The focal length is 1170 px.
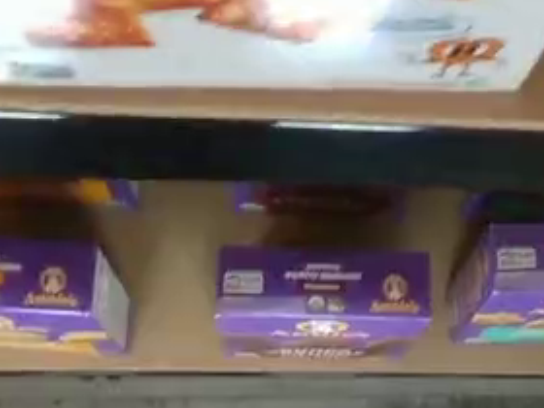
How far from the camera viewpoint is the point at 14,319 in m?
0.782

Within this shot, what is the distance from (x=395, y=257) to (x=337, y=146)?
17.36 inches

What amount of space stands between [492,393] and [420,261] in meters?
0.305

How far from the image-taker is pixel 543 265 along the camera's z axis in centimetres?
76.5

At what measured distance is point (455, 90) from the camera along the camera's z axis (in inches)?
11.98

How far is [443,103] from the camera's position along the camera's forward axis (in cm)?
30.5

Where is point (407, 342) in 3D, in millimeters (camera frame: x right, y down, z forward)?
(98, 101, 847)

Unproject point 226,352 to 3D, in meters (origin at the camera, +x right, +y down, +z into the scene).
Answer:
(-0.037, 0.120, 0.952)

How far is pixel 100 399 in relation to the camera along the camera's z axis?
1025 millimetres

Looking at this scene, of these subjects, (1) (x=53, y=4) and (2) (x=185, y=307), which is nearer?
(1) (x=53, y=4)

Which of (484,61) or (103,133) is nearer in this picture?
(484,61)

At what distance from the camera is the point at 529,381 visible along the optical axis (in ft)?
3.357

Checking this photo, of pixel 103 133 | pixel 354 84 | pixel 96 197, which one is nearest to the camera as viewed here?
pixel 354 84

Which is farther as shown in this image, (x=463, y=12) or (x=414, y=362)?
(x=414, y=362)

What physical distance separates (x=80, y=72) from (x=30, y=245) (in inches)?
19.31

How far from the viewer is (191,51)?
0.276 m

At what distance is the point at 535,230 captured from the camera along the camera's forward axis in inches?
30.30

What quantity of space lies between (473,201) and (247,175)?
59.4cm

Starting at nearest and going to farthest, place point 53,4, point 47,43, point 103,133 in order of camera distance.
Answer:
point 53,4, point 47,43, point 103,133

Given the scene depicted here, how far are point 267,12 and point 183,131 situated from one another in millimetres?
76

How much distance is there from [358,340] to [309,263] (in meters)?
0.105

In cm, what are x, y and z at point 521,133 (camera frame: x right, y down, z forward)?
(6.8, -1.9, 31.3)

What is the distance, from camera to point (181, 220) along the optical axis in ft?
3.233
